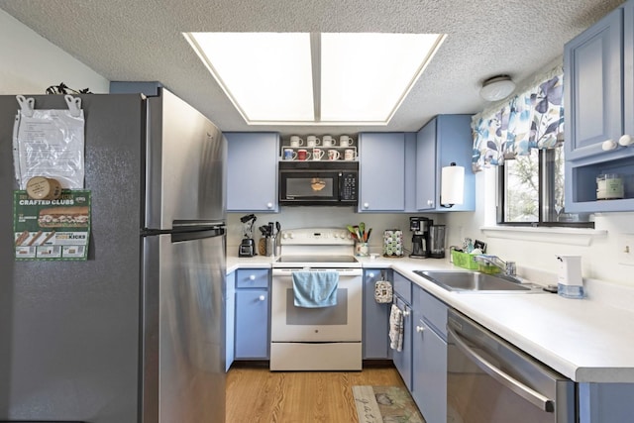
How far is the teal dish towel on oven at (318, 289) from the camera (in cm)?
237.3
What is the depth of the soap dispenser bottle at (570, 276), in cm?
134.7
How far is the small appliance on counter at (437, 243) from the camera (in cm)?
277.0
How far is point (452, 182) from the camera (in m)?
2.232
